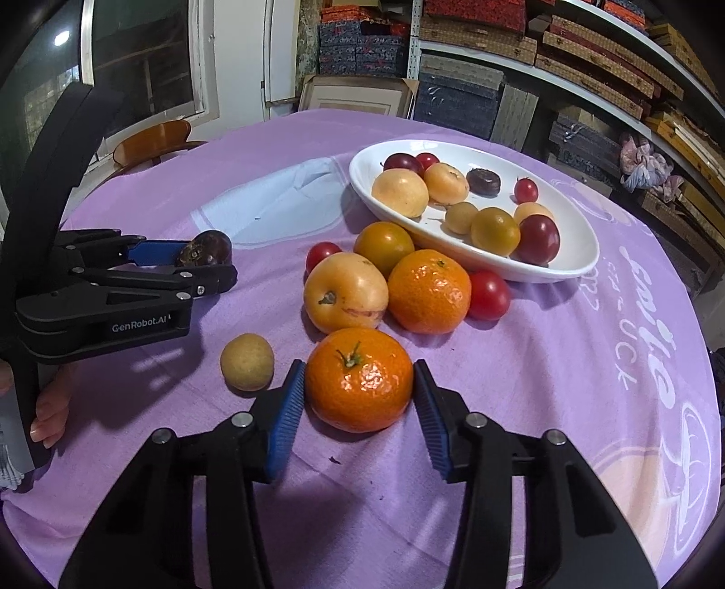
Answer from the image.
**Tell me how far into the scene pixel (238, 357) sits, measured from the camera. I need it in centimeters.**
Maybe 11.9 cm.

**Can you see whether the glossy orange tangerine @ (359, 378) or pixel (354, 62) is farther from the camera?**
The farther one is pixel (354, 62).

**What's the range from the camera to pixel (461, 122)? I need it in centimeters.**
Depth: 106.9 cm.

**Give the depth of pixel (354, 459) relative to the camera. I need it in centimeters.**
That's 11.0 cm.

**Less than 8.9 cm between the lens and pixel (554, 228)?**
no

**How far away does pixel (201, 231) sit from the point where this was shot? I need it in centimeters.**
Estimated at 21.5 cm.

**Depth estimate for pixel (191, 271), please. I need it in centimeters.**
Its depth is about 13.7 cm.

